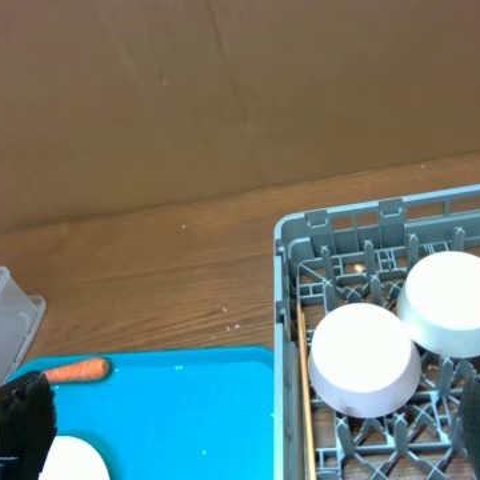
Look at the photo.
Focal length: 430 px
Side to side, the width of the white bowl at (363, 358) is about 0.107 metres.
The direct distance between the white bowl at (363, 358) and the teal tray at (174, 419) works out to 0.254 metres.
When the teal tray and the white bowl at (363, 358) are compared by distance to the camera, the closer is the white bowl.
